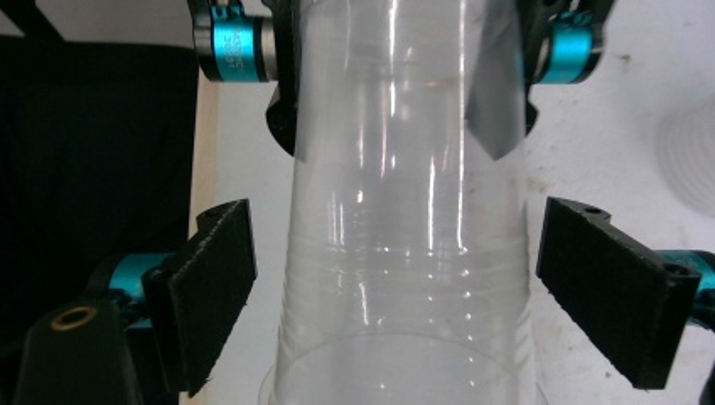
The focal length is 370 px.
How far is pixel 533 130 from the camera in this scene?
0.218 m

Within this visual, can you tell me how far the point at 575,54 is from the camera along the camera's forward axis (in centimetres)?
8.8

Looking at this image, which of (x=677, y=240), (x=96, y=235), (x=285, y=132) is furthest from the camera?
(x=96, y=235)

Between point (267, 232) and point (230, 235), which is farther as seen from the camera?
point (267, 232)

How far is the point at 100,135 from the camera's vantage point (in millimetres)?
359

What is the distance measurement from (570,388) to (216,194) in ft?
0.677

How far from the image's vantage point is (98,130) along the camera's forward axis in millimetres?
361

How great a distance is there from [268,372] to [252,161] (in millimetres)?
110

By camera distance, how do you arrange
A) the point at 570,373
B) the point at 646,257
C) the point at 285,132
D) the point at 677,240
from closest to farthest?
1. the point at 646,257
2. the point at 285,132
3. the point at 570,373
4. the point at 677,240

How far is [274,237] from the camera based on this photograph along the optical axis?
194mm

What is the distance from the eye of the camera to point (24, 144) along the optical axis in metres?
0.344

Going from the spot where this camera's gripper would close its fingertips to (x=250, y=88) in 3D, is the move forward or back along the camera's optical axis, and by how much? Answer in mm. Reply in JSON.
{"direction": "forward", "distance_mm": 105}

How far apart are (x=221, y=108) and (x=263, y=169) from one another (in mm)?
46

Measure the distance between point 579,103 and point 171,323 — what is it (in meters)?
0.248

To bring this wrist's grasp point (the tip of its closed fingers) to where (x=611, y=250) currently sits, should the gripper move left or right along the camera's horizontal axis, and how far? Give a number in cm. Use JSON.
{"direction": "right", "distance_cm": 4.2}

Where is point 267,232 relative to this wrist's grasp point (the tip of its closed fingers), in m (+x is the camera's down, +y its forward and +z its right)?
(0.009, 0.082, -0.056)

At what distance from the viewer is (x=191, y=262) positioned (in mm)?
66

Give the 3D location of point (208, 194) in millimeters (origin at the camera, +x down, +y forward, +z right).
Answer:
(-4, 199, -81)

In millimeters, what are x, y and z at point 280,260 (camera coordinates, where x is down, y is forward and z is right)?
(31, 191, -40)

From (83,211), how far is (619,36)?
45.2 centimetres

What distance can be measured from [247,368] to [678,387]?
21.3cm

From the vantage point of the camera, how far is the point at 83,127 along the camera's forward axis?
1.181 ft

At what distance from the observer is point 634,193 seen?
8.24 inches

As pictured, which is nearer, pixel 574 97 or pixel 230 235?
pixel 230 235

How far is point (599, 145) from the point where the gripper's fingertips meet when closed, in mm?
176

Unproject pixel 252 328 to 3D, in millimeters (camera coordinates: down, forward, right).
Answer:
(62, 181, -52)

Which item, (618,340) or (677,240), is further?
(677,240)
